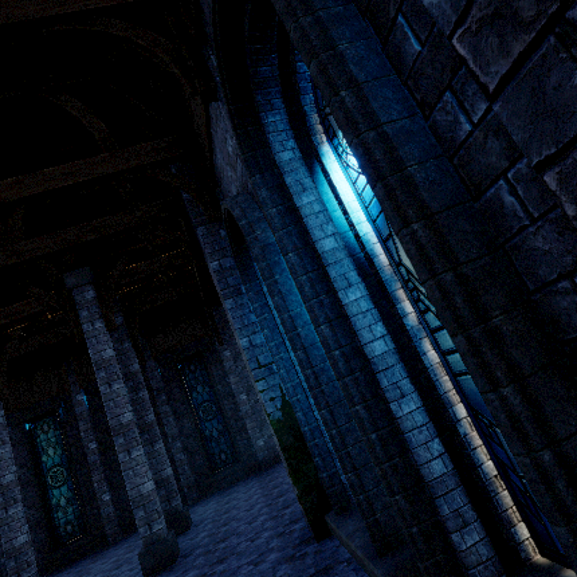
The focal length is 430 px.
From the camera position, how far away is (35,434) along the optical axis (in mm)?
17774

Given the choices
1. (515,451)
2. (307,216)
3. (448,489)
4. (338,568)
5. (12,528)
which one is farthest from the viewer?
(12,528)

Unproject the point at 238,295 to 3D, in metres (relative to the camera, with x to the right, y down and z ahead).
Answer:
(-0.91, 0.10, 7.96)

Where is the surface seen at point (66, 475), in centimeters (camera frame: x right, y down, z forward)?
(-859, 718, 1751)

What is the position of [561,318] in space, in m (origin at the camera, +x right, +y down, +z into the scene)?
(0.86, 0.09, 1.34)

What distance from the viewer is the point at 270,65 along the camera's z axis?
3.13 meters

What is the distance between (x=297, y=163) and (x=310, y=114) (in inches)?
16.7

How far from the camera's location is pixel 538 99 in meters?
1.04

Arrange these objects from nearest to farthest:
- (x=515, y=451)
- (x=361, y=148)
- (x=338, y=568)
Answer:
(x=515, y=451) < (x=361, y=148) < (x=338, y=568)

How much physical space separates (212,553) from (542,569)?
26.6 ft

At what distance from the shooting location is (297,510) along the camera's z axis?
31.0ft

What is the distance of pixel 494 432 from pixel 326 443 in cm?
330

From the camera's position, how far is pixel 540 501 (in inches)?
52.3

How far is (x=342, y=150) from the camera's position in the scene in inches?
126

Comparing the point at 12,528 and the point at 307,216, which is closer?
the point at 307,216

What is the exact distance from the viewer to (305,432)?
5.83 meters

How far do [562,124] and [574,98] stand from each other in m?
0.07

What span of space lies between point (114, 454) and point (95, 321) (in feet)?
29.1

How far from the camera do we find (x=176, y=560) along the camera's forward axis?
985 centimetres

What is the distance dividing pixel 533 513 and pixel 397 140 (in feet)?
7.89

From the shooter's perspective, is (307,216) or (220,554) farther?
(220,554)

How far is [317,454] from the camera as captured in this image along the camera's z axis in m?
5.75

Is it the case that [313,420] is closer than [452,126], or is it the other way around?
[452,126]
